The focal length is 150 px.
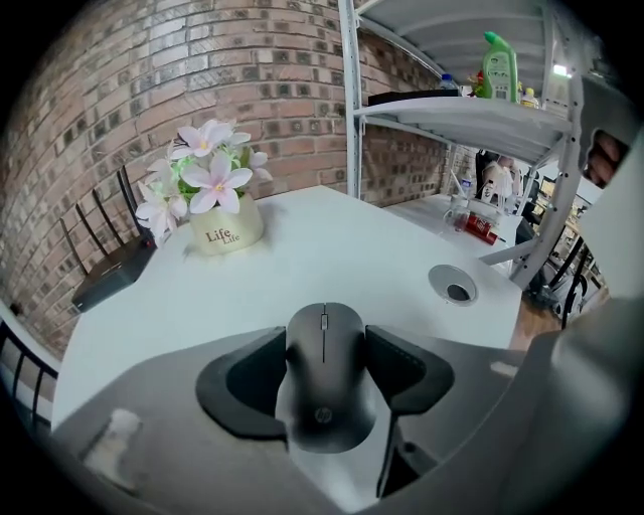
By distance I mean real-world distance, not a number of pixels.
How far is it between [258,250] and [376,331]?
0.201m

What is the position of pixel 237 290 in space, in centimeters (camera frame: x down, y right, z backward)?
(4.5, -10.4, -16.6)

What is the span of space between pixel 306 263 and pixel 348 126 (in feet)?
1.657

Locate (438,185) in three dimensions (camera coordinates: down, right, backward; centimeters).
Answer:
(-51.7, 86.9, -95.0)

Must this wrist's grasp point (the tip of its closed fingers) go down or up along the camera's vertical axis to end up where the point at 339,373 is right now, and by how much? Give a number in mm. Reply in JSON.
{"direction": "down", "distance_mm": 30}

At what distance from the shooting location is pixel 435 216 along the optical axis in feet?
2.088

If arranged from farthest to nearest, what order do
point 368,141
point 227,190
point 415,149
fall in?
point 415,149, point 368,141, point 227,190

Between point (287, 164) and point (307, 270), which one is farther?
point (287, 164)

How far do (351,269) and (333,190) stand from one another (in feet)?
1.162

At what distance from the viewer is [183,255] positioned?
23.2 cm

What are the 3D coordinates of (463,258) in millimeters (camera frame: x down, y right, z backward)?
(8, 207, -181)

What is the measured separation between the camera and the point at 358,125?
0.418m

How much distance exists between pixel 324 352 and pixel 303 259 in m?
0.127

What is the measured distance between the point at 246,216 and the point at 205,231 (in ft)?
0.221

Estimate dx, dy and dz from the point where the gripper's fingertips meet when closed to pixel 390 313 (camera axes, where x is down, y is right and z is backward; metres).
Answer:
(0.004, 0.055, -0.022)

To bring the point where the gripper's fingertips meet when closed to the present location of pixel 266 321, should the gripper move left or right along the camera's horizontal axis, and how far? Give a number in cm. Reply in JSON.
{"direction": "left", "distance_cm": 6.4}

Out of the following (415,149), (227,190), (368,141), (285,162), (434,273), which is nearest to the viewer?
(227,190)

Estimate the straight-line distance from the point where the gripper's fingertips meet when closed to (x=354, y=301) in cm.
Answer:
4.3

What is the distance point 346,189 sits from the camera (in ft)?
1.988

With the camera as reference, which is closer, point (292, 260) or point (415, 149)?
point (292, 260)

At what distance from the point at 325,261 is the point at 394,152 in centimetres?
73.6

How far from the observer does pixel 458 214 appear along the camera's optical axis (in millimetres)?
489

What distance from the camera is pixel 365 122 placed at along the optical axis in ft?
1.367

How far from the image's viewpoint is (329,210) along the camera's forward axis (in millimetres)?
331

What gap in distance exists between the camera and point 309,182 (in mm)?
517

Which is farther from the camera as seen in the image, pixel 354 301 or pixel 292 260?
pixel 292 260

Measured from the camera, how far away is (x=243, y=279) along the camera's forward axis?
0.592 feet
